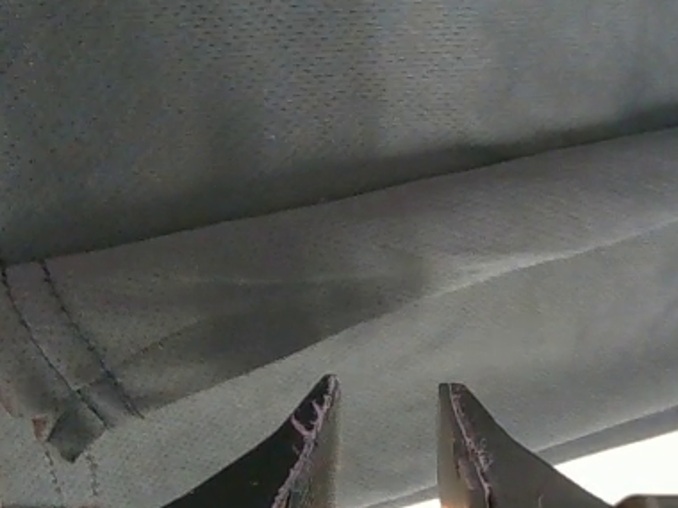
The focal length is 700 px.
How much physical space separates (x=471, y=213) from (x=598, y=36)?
43mm

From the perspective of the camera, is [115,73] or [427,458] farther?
[427,458]

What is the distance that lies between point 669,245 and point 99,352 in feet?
0.460

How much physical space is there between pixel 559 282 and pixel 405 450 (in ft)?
0.209

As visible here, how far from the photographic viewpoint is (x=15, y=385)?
0.140 m

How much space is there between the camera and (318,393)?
0.433 feet

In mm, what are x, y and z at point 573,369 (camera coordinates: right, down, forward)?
(67, 33, 192)

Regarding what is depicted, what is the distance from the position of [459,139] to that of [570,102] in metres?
0.025

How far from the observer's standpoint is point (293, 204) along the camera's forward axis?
14.0 cm

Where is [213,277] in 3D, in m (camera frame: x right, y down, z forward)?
(-0.024, 0.005, 0.140)

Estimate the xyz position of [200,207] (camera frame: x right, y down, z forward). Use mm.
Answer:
(-25, -8, 135)

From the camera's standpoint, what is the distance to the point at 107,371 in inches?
5.66

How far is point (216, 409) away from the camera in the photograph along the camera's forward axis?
162mm

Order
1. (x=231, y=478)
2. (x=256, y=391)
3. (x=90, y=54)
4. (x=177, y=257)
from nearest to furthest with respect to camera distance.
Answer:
(x=231, y=478) → (x=90, y=54) → (x=177, y=257) → (x=256, y=391)

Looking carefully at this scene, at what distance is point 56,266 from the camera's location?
0.132 meters

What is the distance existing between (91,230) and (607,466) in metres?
0.199

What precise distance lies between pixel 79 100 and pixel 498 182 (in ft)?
0.265

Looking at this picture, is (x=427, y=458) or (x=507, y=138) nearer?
(x=507, y=138)

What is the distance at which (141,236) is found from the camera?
0.135 m

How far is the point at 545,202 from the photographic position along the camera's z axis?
0.150 meters

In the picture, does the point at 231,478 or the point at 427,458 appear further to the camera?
the point at 427,458

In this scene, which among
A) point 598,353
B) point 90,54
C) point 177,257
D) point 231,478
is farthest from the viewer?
point 598,353

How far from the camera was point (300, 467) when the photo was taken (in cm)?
9.3
